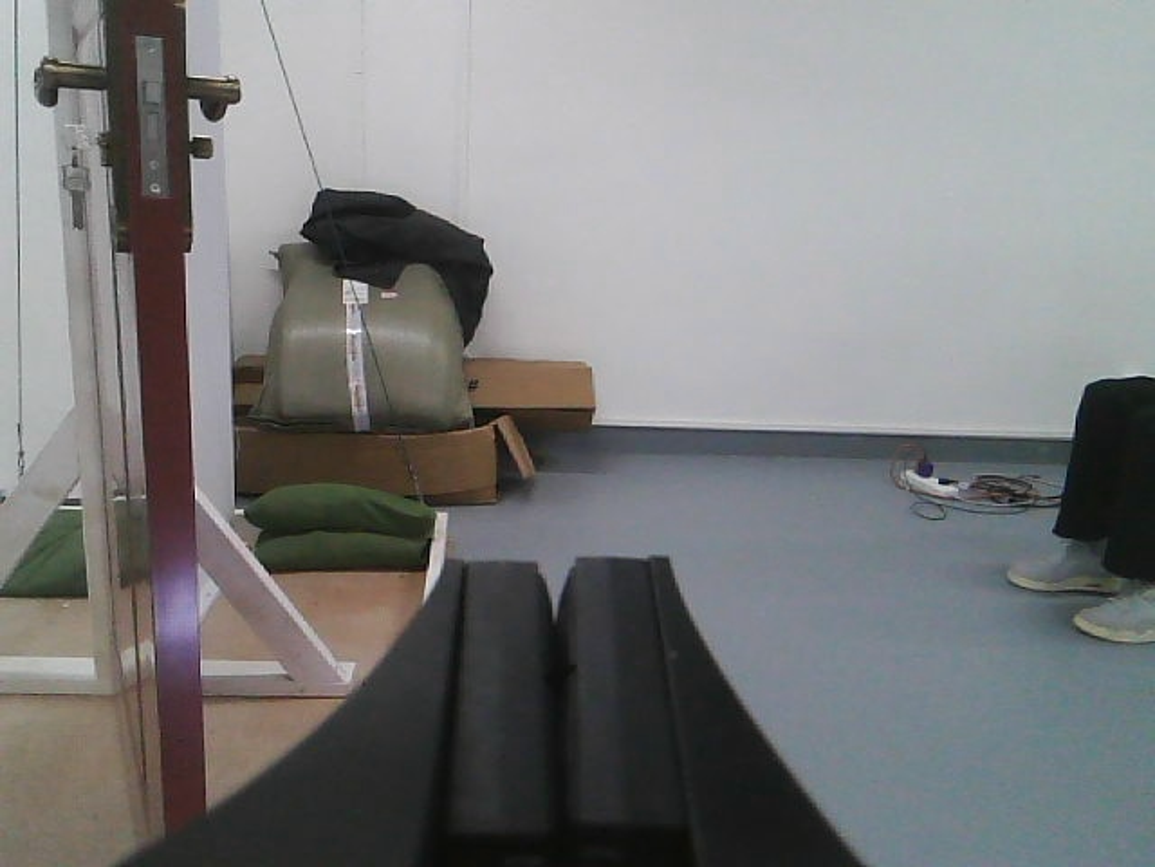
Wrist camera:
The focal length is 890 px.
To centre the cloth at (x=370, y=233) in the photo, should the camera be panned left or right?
left
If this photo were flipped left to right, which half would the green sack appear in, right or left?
right
